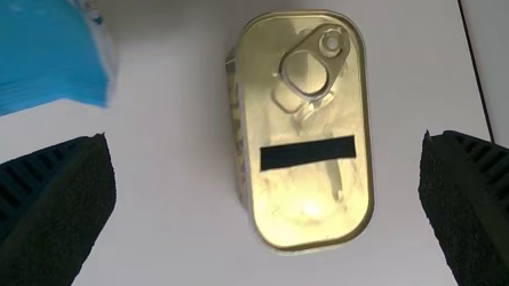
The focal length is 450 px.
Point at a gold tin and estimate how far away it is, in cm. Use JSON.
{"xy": [309, 196], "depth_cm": 16.5}
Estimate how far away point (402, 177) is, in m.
0.248
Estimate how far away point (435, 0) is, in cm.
24.6
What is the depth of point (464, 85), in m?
0.254
